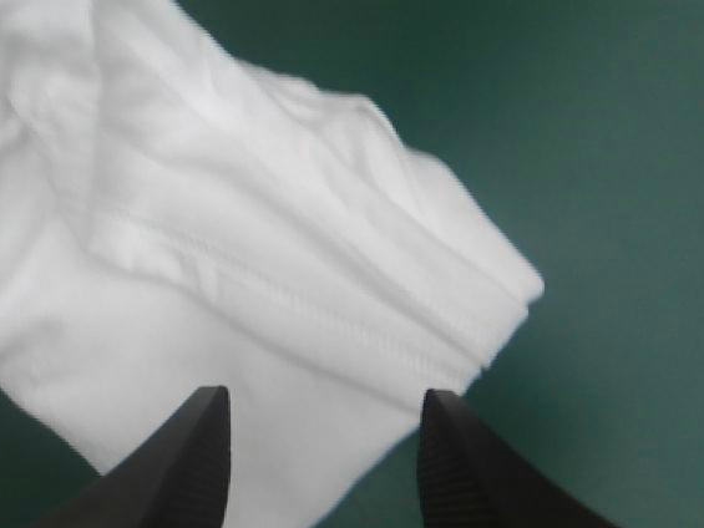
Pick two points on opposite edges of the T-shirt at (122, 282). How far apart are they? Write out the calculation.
Physical span ≈ 15.8 cm
Endpoints: (18, 404), (298, 79)
Apparent span = √((298 - 18)² + (404 - 79)²) = 429 px
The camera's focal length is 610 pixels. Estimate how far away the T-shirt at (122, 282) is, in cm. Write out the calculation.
Distance from the camera = focal length × physical span / apparent span = 610 × 15.8 / 429 = 22.5 cm
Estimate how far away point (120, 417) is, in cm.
22.2
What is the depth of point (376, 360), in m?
0.203
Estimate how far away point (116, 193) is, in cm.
22.6
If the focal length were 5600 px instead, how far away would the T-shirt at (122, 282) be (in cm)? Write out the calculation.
Distance from the camera = focal length × physical span / apparent span = 5600 × 15.8 / 429 = 206.2 cm
